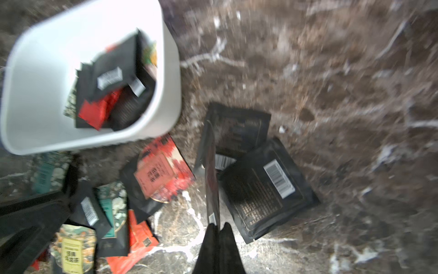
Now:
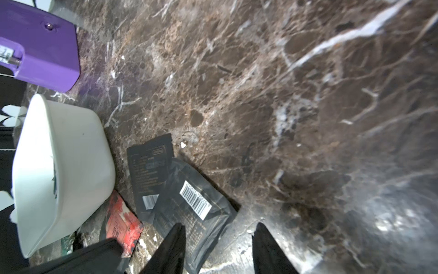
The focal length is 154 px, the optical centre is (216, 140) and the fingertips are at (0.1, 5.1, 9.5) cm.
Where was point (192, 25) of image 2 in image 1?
[335, 42]
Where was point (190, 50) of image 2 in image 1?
[324, 60]
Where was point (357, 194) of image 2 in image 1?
[417, 223]
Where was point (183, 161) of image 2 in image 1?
[280, 144]
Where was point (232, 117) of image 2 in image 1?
[343, 133]
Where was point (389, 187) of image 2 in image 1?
out of view
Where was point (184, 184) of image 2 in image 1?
[272, 163]
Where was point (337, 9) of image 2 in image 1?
out of view
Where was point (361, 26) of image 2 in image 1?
out of view
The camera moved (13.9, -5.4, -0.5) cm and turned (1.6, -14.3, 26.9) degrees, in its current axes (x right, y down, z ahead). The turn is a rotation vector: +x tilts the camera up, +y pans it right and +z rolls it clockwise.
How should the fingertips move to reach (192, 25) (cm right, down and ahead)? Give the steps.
Match in image 1: (335, 42)
Lens distortion: small
With the camera's turn undone = (335, 42) rotated by (-1.6, 14.3, -26.9) degrees = (331, -33)
Parallax in x = 331 - 192 = 139 px
Pixels from centre = 331 - 216 = 115 px
Depth = (focal length × move right - pixels from centre × move ahead) / parallax = (154 × 13.9 - 115 × (-0.5)) / 139 = (2140.6 - (-57.5)) / 139 = 2198.1 / 139 = 15.8 cm
Right of the camera ≈ -2.5 cm
Down from the camera ≈ -11.1 cm
From the fingertips = (right, down, depth) - fingertips = (-2.5, -11.1, 15.8) - (0.1, 5.1, 9.5) = (-2.6, -16.2, 6.3) cm
Would the fingertips close on that exact spot? no
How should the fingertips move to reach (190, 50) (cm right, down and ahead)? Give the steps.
Match in image 1: (324, 60)
Lens distortion: small
With the camera's turn undone = (324, 60) rotated by (-1.6, 14.3, -26.9) degrees = (328, -7)
Parallax in x = 328 - 190 = 138 px
Pixels from centre = 328 - 216 = 112 px
Depth = (focal length × move right - pixels from centre × move ahead) / parallax = (154 × 13.9 - 112 × (-0.5)) / 138 = (2140.6 - (-56)) / 138 = 2196.6 / 138 = 15.9 cm
Right of the camera ≈ -2.7 cm
Down from the camera ≈ -8.7 cm
From the fingertips = (right, down, depth) - fingertips = (-2.7, -8.7, 15.9) - (0.1, 5.1, 9.5) = (-2.8, -13.8, 6.4) cm
Would the fingertips close on that exact spot? no
